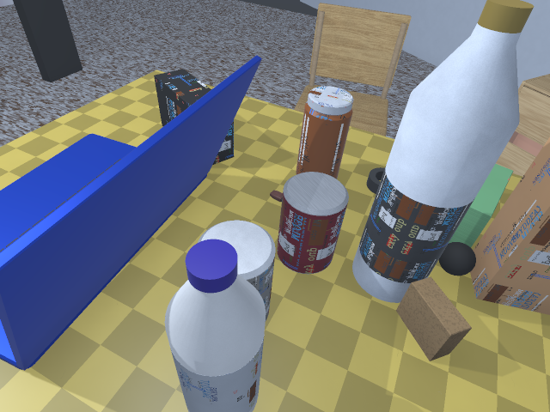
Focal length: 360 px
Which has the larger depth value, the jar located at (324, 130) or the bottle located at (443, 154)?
The jar
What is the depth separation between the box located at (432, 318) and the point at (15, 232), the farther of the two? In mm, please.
93 mm
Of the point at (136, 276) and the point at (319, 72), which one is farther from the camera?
The point at (319, 72)
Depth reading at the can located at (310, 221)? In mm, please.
384 mm
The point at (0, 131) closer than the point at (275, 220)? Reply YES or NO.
NO
